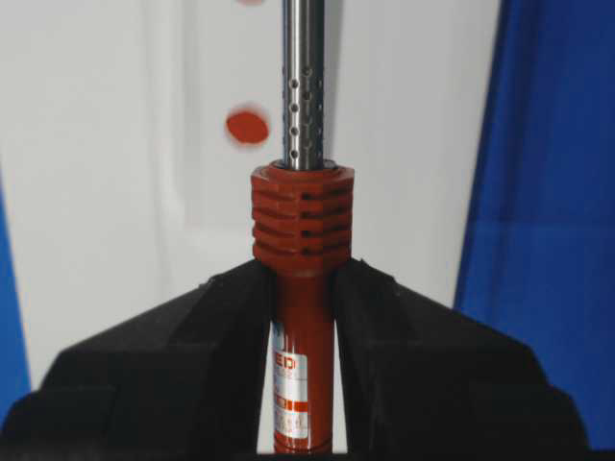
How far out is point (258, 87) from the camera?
27.3cm

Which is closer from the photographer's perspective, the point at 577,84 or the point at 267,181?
the point at 267,181

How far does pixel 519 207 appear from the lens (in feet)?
1.054

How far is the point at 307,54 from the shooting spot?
5.28 inches

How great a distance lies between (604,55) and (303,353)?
0.741 feet

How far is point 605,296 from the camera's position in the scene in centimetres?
35.3

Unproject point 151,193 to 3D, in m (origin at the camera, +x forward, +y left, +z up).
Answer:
(0.295, 0.072, 0.022)

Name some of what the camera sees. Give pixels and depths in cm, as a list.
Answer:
- soldering iron (305, 230): 14.2 cm

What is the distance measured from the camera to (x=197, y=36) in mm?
261

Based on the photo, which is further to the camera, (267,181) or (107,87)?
(107,87)

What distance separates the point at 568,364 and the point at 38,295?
301 mm

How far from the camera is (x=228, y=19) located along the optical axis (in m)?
0.258

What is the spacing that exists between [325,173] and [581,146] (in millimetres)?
216

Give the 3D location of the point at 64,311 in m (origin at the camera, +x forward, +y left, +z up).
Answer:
(0.320, 0.122, -0.037)

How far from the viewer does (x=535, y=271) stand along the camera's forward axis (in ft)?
1.116

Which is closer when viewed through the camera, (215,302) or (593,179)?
(215,302)

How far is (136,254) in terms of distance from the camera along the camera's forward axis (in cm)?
30.9

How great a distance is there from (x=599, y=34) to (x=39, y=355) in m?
0.318
